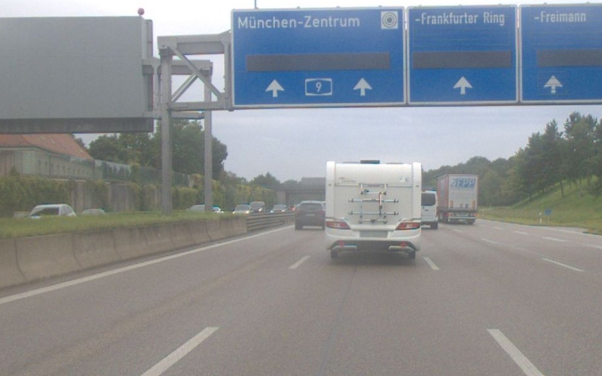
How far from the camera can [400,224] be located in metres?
24.8

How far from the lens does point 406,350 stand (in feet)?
35.2

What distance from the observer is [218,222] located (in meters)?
43.0

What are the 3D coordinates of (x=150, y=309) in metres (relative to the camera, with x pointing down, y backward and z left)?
(1.67, -15.06, 2.15)

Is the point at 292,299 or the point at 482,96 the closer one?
the point at 292,299

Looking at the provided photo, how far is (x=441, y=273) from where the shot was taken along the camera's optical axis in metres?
23.0

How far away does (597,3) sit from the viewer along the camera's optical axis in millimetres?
39989

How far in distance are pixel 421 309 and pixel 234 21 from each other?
1109 inches

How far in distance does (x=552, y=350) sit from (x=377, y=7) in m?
31.6

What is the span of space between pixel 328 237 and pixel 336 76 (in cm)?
1717

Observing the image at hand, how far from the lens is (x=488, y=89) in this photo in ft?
133

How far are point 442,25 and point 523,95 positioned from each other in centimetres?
414

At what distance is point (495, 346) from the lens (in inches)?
440

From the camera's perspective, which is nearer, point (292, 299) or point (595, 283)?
point (292, 299)

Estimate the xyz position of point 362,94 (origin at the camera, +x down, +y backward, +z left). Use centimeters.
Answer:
(-356, -4107, -245)

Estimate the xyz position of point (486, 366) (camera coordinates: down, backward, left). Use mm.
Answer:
(1612, -9641, -1751)

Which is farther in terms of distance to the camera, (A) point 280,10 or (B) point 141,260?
(A) point 280,10

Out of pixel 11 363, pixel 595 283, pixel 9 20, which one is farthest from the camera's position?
pixel 9 20

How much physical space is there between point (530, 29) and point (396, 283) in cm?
2283

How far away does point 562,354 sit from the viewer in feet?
34.2

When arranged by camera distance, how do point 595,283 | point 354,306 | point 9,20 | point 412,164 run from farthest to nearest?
point 9,20, point 412,164, point 595,283, point 354,306

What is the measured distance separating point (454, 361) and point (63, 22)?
4747cm

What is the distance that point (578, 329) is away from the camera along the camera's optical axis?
41.2 feet
